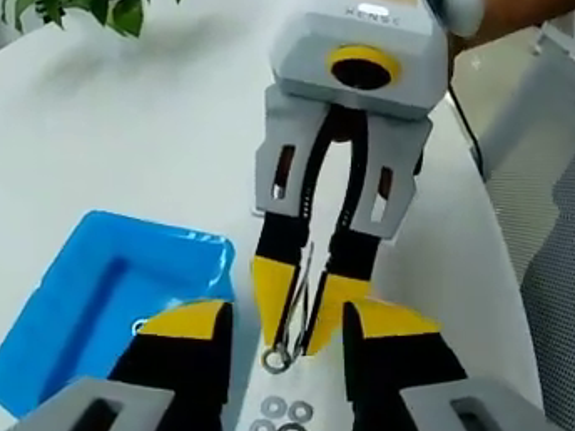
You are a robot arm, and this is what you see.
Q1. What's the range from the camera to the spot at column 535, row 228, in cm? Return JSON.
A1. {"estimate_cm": 29}

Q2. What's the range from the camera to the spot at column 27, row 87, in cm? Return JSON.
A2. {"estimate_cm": 53}

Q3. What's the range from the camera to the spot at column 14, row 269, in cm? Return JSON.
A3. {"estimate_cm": 26}

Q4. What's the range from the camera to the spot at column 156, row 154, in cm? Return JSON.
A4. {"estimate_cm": 38}

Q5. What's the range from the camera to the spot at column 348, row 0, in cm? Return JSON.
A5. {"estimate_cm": 10}

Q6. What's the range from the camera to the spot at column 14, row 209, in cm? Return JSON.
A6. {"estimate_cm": 31}

